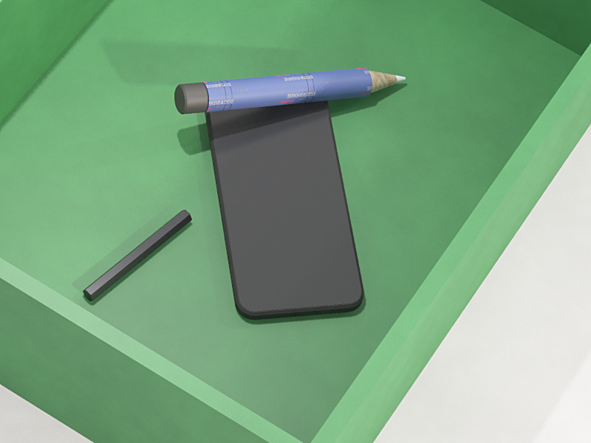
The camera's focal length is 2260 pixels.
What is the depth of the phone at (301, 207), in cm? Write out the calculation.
Physical size ≈ 7.5 cm
Edge pixels: (221, 220), (345, 201)
Size in the image = √((345 - 221)² + (220 - 201)²) = 125 px
Distance = focal length × physical size / size in the image = 2260 × 7.5 / 125 = 135.6 cm
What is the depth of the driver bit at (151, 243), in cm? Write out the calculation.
Physical size ≈ 8.1 cm
Edge pixels: (85, 297), (189, 213)
Size in the image = √((189 - 85)² + (297 - 213)²) = 134 px
Distance = focal length × physical size / size in the image = 2260 × 8.1 / 134 = 136.6 cm
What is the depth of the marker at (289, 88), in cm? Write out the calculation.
Physical size ≈ 1.7 cm
Edge pixels: (288, 75), (291, 103)
Size in the image = √((291 - 288)² + (103 - 75)²) = 28 px
Distance = focal length × physical size / size in the image = 2260 × 1.7 / 28 = 137.2 cm
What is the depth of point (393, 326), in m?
1.157
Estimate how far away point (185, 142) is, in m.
1.342
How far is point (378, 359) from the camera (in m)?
1.146
